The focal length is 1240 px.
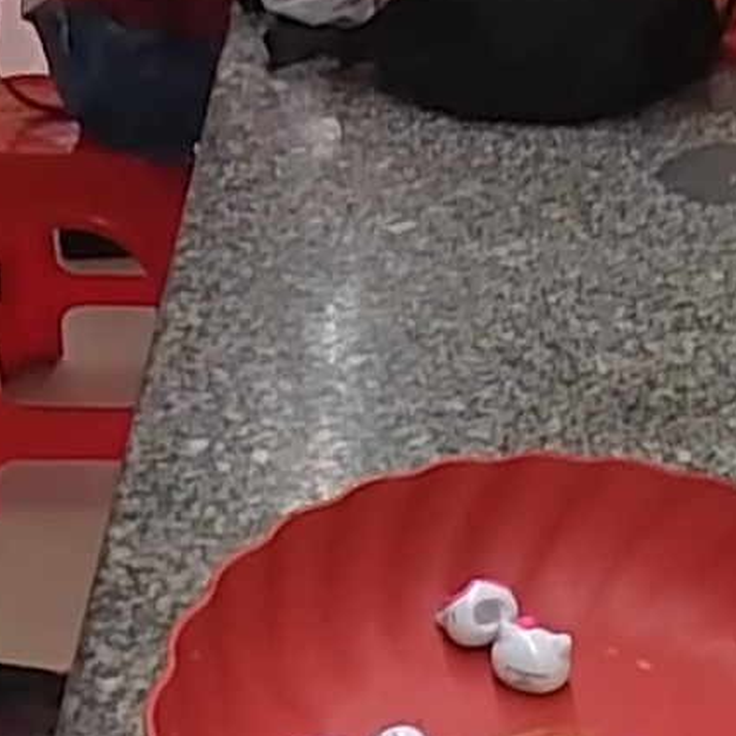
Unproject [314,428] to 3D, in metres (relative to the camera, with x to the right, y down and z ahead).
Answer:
(-0.024, 0.027, 0.548)

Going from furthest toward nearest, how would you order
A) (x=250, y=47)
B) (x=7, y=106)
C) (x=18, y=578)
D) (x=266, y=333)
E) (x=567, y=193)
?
(x=18, y=578) → (x=7, y=106) → (x=250, y=47) → (x=567, y=193) → (x=266, y=333)

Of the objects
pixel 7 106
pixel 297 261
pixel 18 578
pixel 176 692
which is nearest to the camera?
pixel 176 692

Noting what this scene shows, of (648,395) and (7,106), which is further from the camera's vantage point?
(7,106)

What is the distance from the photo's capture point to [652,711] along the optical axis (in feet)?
1.32

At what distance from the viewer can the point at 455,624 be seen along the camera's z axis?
1.361ft

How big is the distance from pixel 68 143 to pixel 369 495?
1310 mm

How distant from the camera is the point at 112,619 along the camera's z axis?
0.44 metres

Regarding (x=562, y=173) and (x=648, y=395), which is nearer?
(x=648, y=395)

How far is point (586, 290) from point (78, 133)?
3.683 ft

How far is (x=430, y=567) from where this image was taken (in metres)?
0.44

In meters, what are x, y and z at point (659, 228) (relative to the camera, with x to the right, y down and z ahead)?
(0.176, -0.084, 0.751)

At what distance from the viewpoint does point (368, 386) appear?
58.2 cm

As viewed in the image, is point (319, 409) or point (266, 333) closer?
point (319, 409)

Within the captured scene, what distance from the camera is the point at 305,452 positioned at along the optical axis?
0.53m

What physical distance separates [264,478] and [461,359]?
136mm

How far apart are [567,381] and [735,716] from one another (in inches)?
8.81

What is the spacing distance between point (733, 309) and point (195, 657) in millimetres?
406

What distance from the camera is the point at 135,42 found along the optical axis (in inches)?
54.91

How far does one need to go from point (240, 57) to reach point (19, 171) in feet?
2.24

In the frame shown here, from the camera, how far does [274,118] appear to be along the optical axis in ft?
2.98

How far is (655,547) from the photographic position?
435 millimetres

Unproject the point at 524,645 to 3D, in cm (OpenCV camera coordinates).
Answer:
(5.1, 9.0, 39.7)
